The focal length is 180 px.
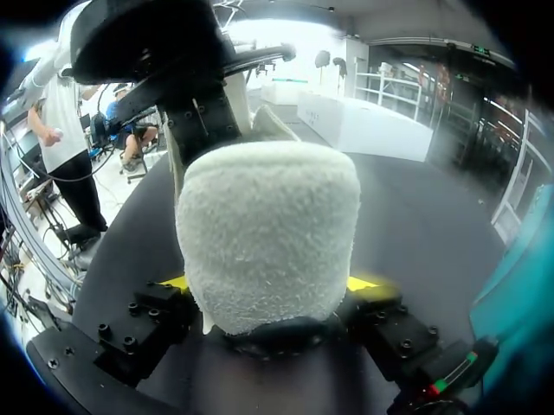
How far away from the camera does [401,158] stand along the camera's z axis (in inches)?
13.91

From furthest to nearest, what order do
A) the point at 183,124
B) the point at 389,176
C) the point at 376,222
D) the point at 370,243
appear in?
the point at 389,176 > the point at 376,222 > the point at 370,243 > the point at 183,124

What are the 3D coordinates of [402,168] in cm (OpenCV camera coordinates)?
(27.7, -8.9, 30.7)

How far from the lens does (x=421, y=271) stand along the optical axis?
0.417 ft

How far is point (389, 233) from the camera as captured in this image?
16.9 centimetres

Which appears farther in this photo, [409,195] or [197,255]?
[409,195]

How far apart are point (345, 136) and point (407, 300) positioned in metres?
0.307

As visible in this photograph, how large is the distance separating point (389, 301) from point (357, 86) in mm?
5377

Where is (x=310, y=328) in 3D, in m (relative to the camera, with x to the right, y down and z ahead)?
(0.016, 0.049, 0.063)

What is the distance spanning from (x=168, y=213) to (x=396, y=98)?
4.280 m

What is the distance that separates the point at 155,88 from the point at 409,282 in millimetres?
244

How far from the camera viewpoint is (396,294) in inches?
2.49

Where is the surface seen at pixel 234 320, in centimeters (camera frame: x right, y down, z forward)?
(-1.5, 4.5, 6.4)

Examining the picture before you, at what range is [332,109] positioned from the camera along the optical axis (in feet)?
1.079

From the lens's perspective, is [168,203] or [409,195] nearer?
[168,203]

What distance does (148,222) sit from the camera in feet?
0.588

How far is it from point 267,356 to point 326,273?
1.87 inches

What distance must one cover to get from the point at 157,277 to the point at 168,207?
100 mm

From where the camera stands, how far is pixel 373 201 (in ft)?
0.704

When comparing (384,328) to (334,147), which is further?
(334,147)

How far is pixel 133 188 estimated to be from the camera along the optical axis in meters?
1.621

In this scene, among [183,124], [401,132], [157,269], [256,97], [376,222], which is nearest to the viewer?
[183,124]

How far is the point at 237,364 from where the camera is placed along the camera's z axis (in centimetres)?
8.0
